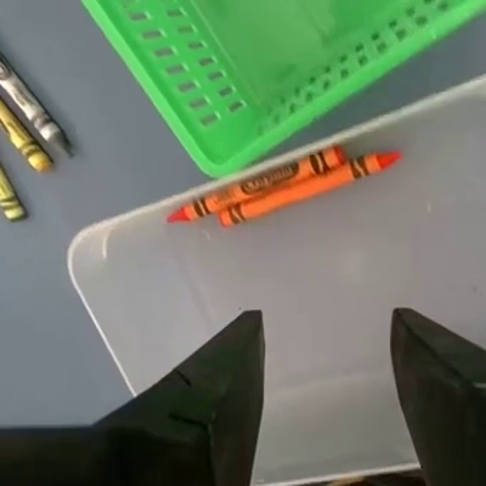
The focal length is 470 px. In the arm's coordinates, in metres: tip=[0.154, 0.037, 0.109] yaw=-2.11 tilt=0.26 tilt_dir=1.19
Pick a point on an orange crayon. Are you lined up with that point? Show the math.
Orange crayon: at (367, 165)
Spot straight below the gripper: (371, 204)
Gap right in the image: about -0.002 m
Gap up in the image: about 0.019 m
Image right, in the arm's axes = (cos(yaw), sin(yaw)) = (cos(-2.11), sin(-2.11)) = (-0.513, -0.858)
Image up, in the arm's axes = (-sin(yaw), cos(yaw)) = (0.858, -0.513)
Move = gap right * image right + gap up * image up = -0.002 * (-0.513, -0.858) + 0.019 * (0.858, -0.513) = (0.017, -0.008) m
New position = tip + move = (0.154, 0.037) + (0.017, -0.008) = (0.171, 0.029) m
Distance to move = sqrt(0.017^2 + (-0.008)^2) = 0.019 m
Lined up (within 0.02 m)? 0.019 < 0.02, so yes
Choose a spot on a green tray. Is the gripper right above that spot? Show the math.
Green tray: at (247, 65)
Spot straight below the gripper: (371, 204)
Gap right in the image: about -0.055 m
Gap up in the image: about 0.058 m
Image right, in the arm's axes = (cos(yaw), sin(yaw)) = (cos(-2.11), sin(-2.11)) = (-0.513, -0.858)
Image up, in the arm's axes = (-sin(yaw), cos(yaw)) = (0.858, -0.513)
Move = gap right * image right + gap up * image up = -0.055 * (-0.513, -0.858) + 0.058 * (0.858, -0.513) = (0.078, 0.017) m
New position = tip + move = (0.154, 0.037) + (0.078, 0.017) = (0.232, 0.054) m
Distance to move = sqrt(0.078^2 + 0.017^2) = 0.080 m
Lined up (within 0.02 m)? 0.080 >= 0.02, so no
